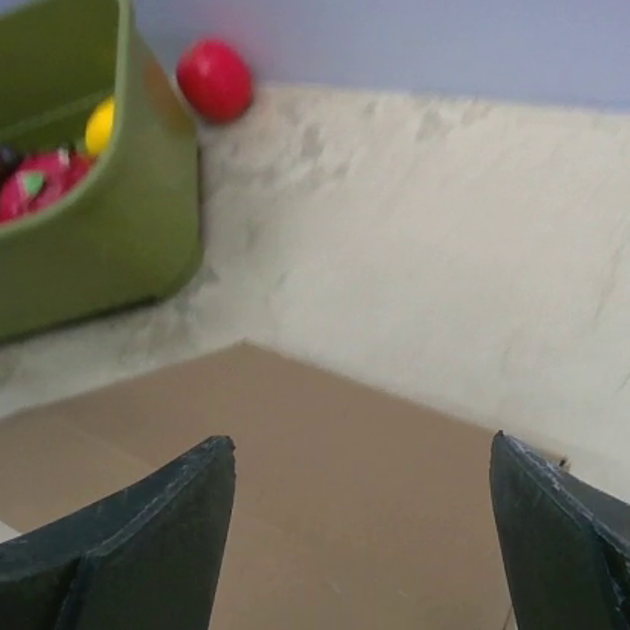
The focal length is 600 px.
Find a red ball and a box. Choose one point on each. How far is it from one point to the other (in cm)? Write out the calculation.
Red ball: at (212, 74), depth ≈ 60.6 cm
Box: at (21, 79), depth ≈ 61.5 cm
Difference across the image ≈ 20.3 cm
Depth difference = 61.5 - 60.6 = 0.9 cm
Straight-line distance = √(difference across the image² + depth difference²) = √(20.3² + 0.9²) = 20.3 cm
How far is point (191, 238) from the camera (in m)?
0.56
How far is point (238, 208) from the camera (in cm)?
60.6
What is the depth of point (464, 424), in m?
0.45
